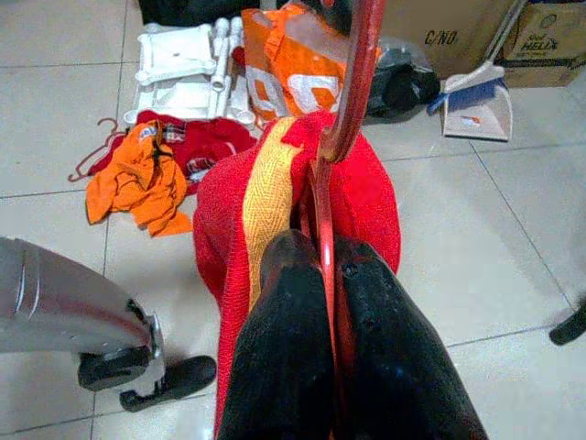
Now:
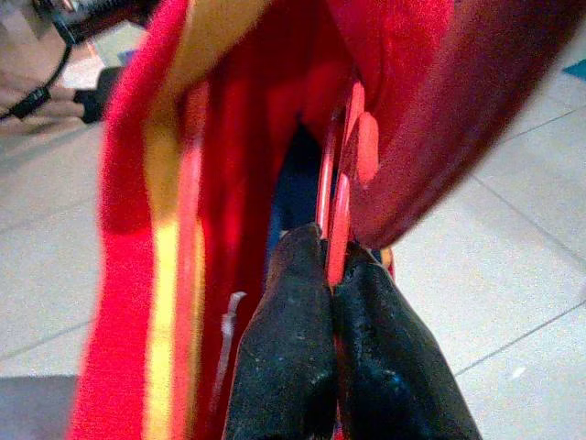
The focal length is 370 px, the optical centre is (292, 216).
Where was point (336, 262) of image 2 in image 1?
moved
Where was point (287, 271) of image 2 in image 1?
on the gripper
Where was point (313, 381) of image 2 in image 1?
on the gripper
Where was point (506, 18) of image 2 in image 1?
on the gripper
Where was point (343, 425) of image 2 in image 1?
on the gripper
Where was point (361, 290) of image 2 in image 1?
on the gripper
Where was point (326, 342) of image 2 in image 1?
on the gripper
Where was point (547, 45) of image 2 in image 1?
on the gripper
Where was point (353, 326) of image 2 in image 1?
on the gripper
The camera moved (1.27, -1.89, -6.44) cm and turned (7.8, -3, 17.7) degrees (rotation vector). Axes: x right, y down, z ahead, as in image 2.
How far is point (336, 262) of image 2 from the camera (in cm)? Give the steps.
Match in image 1: it moved, so can't triangulate
Depth by eye ≈ 7.5 cm
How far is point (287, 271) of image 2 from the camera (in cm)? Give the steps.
Match in image 1: it moves with the camera, so can't triangulate
Depth by eye ≈ 7.2 cm
